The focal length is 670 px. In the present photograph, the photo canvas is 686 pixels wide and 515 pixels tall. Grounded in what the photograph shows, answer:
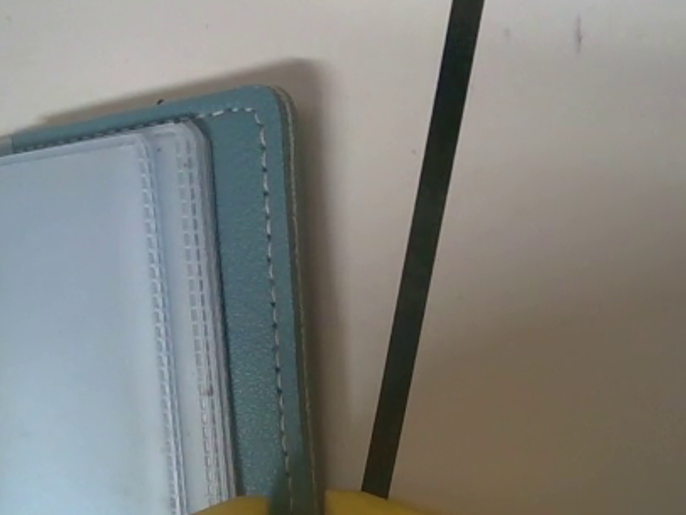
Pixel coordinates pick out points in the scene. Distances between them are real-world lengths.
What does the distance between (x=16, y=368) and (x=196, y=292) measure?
0.043m

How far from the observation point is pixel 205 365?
3.63 inches

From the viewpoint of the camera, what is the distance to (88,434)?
103mm

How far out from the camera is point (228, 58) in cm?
9.8

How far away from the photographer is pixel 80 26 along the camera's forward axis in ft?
0.367

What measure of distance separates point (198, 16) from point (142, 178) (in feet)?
0.087

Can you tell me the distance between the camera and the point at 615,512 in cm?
7.6

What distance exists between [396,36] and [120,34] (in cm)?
4.9

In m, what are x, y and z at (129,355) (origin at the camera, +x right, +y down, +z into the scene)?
(-0.032, 0.015, 0.098)

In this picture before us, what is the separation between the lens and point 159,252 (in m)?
0.094

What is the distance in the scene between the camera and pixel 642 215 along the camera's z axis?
74 mm

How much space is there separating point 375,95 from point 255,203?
0.82 inches

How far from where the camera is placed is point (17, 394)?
4.35 inches

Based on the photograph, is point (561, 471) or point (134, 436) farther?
point (134, 436)

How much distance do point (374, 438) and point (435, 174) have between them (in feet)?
0.117

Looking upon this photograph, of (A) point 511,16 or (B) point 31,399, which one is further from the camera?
(B) point 31,399

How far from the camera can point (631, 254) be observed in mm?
75

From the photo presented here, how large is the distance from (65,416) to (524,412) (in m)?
0.072

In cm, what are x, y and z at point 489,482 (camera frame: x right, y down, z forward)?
(1.8, 2.8, 8.3)

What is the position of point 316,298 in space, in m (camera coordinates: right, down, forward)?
(-0.004, 0.006, 0.093)

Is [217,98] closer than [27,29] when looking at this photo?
Yes
